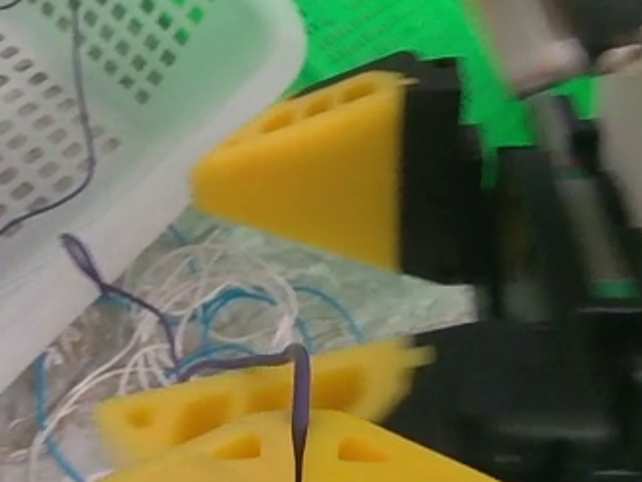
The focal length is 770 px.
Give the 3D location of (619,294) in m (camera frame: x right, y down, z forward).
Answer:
(0.047, 0.008, 0.125)

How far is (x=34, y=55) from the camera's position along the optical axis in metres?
0.36

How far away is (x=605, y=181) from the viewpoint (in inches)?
6.03

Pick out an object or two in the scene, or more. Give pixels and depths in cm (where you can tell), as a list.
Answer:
- white basket (141,49): 34.6 cm
- dark purple cable (302,390)

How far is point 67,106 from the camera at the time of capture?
1.176ft

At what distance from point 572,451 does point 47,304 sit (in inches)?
6.28

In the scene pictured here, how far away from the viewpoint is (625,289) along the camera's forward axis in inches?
4.99

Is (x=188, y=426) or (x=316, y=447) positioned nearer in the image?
(x=316, y=447)

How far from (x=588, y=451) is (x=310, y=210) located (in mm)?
117

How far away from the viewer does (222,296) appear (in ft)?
1.20

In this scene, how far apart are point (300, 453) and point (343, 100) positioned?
137 millimetres

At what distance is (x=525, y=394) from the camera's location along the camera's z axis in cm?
11.0

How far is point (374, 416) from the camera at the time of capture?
0.375ft

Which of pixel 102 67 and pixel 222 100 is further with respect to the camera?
pixel 102 67

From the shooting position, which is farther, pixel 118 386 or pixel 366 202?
pixel 118 386

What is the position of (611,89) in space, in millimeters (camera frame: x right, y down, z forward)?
(57, -30, 152)

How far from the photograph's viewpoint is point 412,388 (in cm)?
11.6
